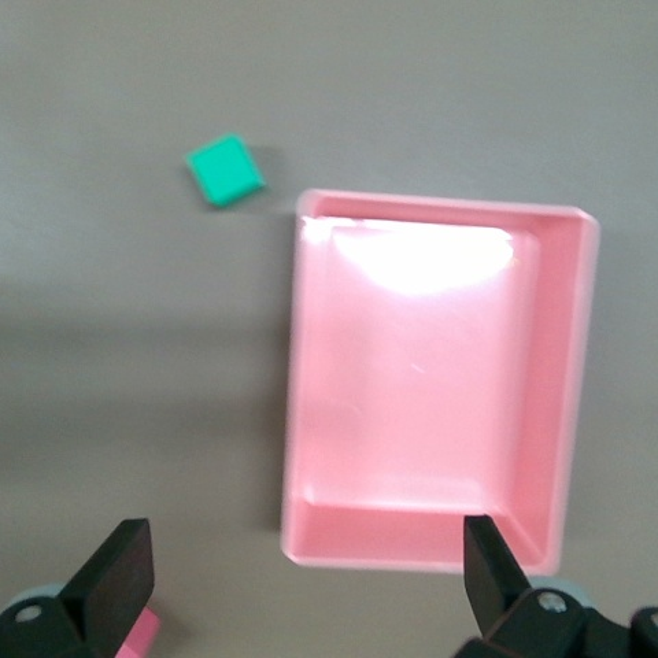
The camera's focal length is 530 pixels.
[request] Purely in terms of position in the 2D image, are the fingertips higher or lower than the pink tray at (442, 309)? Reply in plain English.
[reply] The fingertips are lower in the 2D image.
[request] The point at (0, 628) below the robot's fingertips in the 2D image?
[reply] Yes.
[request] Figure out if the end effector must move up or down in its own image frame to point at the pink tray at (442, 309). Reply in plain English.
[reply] Should be up.
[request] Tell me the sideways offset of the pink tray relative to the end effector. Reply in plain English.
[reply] Maybe 11cm to the right.
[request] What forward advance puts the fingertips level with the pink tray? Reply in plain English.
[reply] Looks like 38cm.
